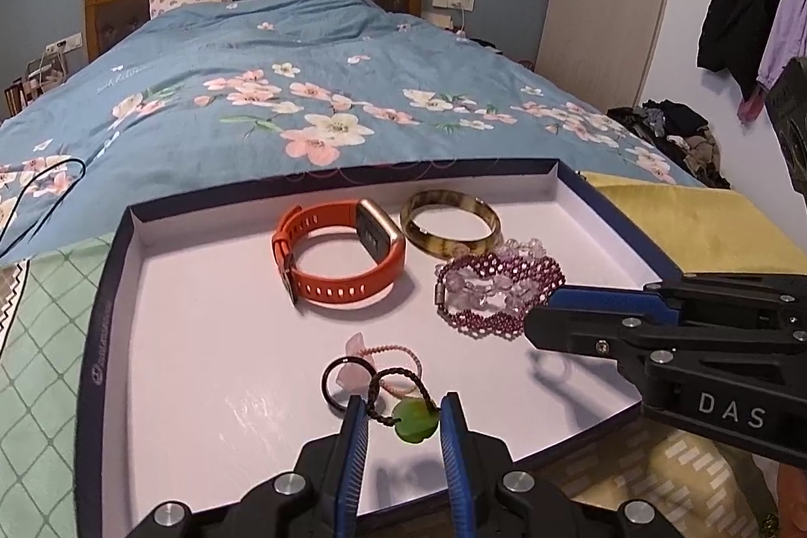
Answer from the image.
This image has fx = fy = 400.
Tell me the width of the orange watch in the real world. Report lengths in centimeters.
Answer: 6.2 cm
